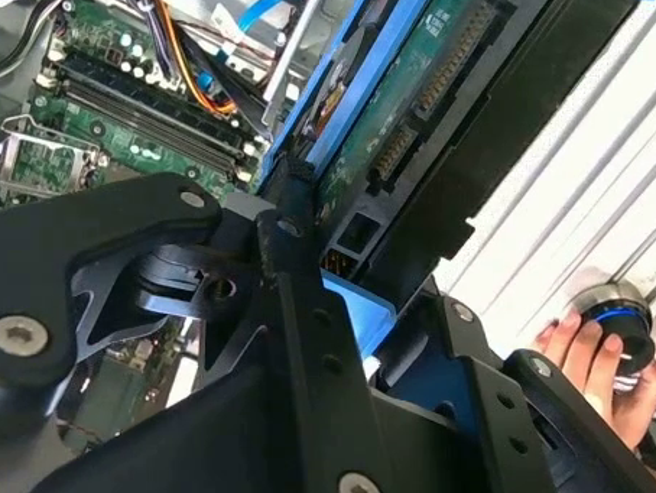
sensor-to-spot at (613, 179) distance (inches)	17.8
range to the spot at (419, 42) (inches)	4.9
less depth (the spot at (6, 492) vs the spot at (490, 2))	spot at (6, 492)
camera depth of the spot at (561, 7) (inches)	4.1
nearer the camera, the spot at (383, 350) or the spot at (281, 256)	spot at (281, 256)
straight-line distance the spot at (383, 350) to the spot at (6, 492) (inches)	3.5
